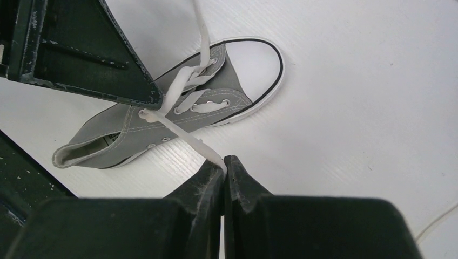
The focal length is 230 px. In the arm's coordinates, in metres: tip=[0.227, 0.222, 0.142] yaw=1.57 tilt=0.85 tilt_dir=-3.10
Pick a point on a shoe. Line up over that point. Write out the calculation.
Shoe: pixel (220, 86)
Going straight down, the gripper lands at: (230, 140)
Error right in the image ≈ -0.009 m
Error up in the image ≈ 0.059 m
Image right, in the arm's axes = (cos(yaw), sin(yaw)) = (cos(1.57), sin(1.57)) = (0.001, 1.000)
Image up, in the arm's axes = (-sin(yaw), cos(yaw)) = (-1.000, 0.001)
Move = error right × image right + error up × image up = -0.009 × (0.001, 1.000) + 0.059 × (-1.000, 0.001) = (-0.059, -0.009) m
Target = tip + move = (0.227, 0.222) + (-0.059, -0.009) = (0.168, 0.213) m
Length of the move = √((-0.059)² + (-0.009)²) = 0.060 m
Lined up before the move (within 0.02 m)? 0.060 ≥ 0.02, so no
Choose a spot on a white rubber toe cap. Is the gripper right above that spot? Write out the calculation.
White rubber toe cap: pixel (255, 59)
Going straight down, the gripper lands at: (230, 140)
Error right in the image ≈ 0.026 m
Error up in the image ≈ 0.088 m
Image right, in the arm's axes = (cos(yaw), sin(yaw)) = (cos(1.57), sin(1.57)) = (0.001, 1.000)
Image up, in the arm's axes = (-sin(yaw), cos(yaw)) = (-1.000, 0.001)
Move = error right × image right + error up × image up = 0.026 × (0.001, 1.000) + 0.088 × (-1.000, 0.001) = (-0.088, 0.026) m
Target = tip + move = (0.227, 0.222) + (-0.088, 0.026) = (0.139, 0.248) m
Length of the move = √((-0.088)² + 0.026²) = 0.092 m
Lined up (within 0.02 m)? 0.092 ≥ 0.02, so no
